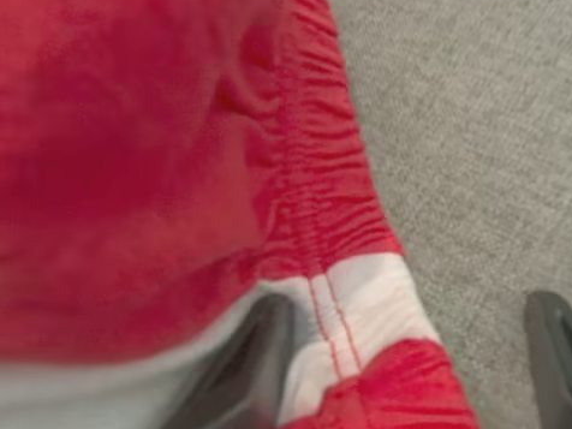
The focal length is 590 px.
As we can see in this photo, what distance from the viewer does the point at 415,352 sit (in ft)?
0.29

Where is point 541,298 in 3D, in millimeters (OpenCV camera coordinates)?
(40, 13, 88)

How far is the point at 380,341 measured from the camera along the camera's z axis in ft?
0.31

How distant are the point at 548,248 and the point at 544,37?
0.162 feet

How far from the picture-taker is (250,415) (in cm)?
8.4

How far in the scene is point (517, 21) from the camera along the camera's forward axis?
0.12m

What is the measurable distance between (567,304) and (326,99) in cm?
5.8

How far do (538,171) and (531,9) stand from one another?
4.3cm

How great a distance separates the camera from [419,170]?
4.28 inches

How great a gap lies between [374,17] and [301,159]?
0.145 feet

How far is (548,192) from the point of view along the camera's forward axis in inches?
3.90

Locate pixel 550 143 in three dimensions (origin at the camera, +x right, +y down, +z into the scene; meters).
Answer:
(0.049, -0.013, 0.104)

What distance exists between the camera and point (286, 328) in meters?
0.10

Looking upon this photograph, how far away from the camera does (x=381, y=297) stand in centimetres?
9.8

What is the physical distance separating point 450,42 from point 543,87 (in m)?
0.02

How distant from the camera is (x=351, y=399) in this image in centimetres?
8.9

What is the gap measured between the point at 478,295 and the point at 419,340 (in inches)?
0.49

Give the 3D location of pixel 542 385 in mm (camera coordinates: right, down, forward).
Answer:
(38, 25, 81)
